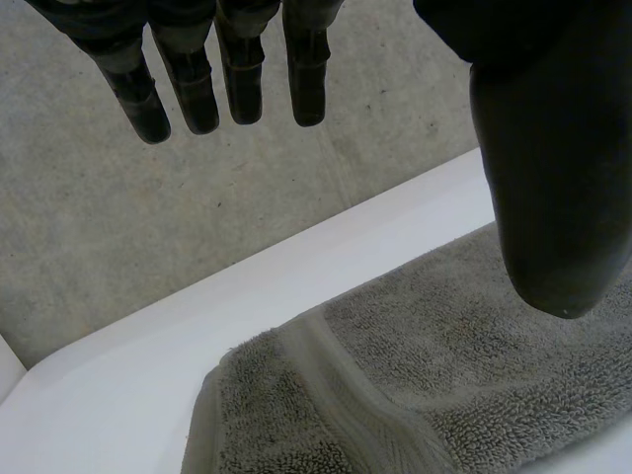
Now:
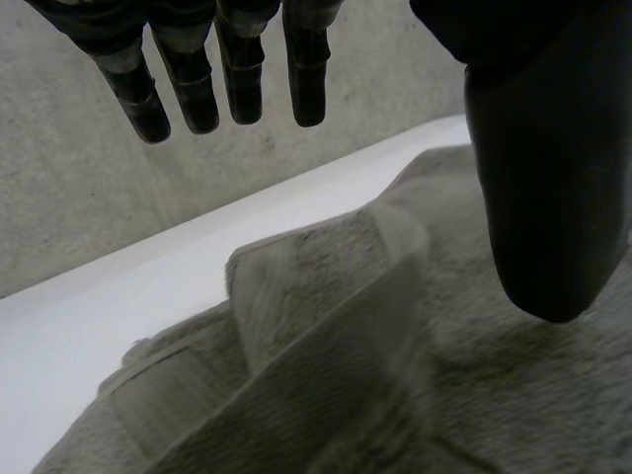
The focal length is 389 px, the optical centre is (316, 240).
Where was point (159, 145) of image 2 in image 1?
[342, 135]
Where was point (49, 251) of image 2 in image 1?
[263, 227]
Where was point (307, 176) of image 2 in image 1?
[469, 156]
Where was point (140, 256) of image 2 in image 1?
[339, 231]
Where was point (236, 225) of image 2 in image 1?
[420, 204]
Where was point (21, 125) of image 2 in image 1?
[246, 127]
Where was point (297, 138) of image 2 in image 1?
[458, 121]
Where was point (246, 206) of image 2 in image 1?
[418, 187]
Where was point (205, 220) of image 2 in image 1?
[383, 200]
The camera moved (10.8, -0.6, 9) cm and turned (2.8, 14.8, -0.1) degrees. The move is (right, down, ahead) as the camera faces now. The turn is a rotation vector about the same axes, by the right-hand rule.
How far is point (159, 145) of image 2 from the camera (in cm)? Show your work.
Same point in image 1: (342, 135)
Lens distortion: small
Without the rotation = (342, 135) rotated by (-2.8, -14.8, 0.1) degrees = (241, 154)
Parallax in x = 241 - 159 = 82 px
Pixels from centre = 241 - 316 = -75 px
Depth = (focal length * move right - pixels from centre * move ahead) / parallax = (389 * 10.8 - (-75) * 9) / 82 = (4201.2 - (-675)) / 82 = 4876.2 / 82 = 59.5 cm
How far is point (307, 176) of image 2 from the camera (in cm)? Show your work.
Same point in image 1: (469, 156)
Lens distortion: small
Without the rotation = (469, 156) rotated by (-2.8, -14.8, 0.1) degrees = (361, 181)
Parallax in x = 361 - 307 = 54 px
Pixels from centre = 361 - 316 = 45 px
Depth = (focal length * move right - pixels from centre * move ahead) / parallax = (389 * 10.8 - 45 * 9) / 54 = (4201.2 - 405) / 54 = 3796.2 / 54 = 70.3 cm
